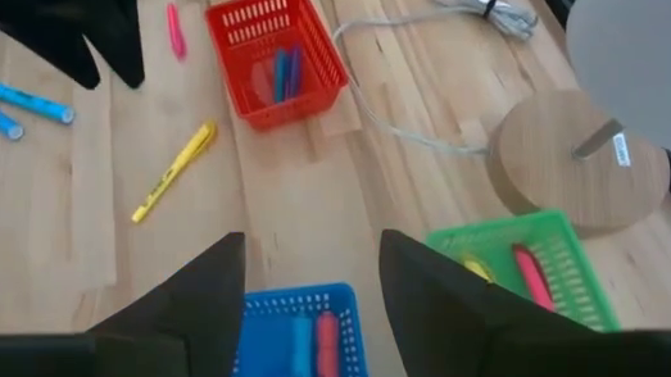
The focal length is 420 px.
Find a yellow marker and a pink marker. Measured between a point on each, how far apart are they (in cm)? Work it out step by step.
Yellow marker: at (200, 140), depth ≈ 44.9 cm
Pink marker: at (175, 33), depth ≈ 51.8 cm
Gap in the image plane ≈ 14.7 cm
Depth gap = 51.8 - 44.9 = 6.9 cm
Straight-line distance = sqrt(gap in the image plane^2 + depth gap^2) = sqrt(14.7^2 + 6.9^2) = 16.2 cm
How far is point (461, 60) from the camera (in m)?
0.46
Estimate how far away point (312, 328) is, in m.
0.35
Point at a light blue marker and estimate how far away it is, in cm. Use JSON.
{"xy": [36, 104], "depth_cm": 48.5}
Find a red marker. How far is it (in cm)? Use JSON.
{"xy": [326, 321], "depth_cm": 35.0}
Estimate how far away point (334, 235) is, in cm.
39.9
